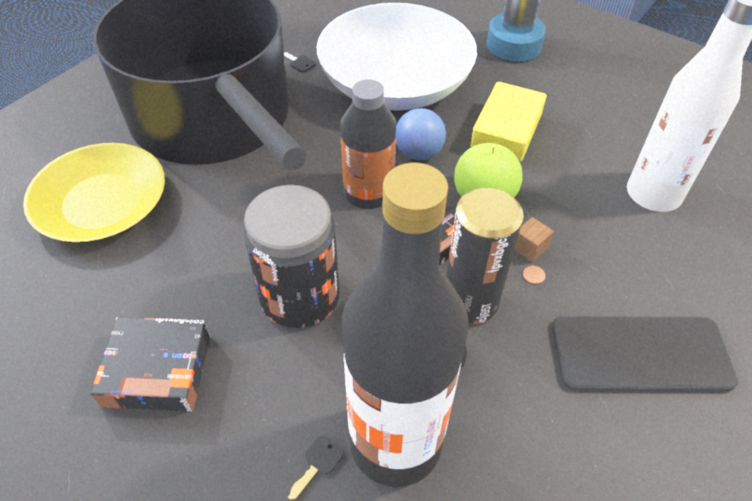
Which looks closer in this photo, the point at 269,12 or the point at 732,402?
the point at 732,402

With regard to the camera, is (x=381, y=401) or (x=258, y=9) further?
(x=258, y=9)

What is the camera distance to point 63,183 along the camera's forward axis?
705 millimetres

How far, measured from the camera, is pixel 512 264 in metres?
0.652

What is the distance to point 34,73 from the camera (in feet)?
6.556

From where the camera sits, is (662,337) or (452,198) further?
(452,198)

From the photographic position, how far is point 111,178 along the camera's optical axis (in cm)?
71.7

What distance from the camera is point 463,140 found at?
2.510ft

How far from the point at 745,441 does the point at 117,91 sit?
0.682 m

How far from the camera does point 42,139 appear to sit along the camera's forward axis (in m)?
0.762

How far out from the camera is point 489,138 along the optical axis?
727 mm

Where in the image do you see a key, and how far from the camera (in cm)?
[301,63], 85.2 cm

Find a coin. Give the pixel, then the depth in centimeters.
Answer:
(533, 275), 64.1 centimeters

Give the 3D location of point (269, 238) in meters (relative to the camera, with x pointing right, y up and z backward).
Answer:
(-0.085, 0.010, -0.516)

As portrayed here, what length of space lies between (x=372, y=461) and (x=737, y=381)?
329 mm

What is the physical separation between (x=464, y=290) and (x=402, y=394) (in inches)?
7.77

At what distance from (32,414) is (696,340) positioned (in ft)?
1.916

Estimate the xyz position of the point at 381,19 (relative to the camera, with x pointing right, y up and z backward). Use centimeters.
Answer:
(0.7, 30.3, -85.4)

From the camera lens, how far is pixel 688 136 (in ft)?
2.023
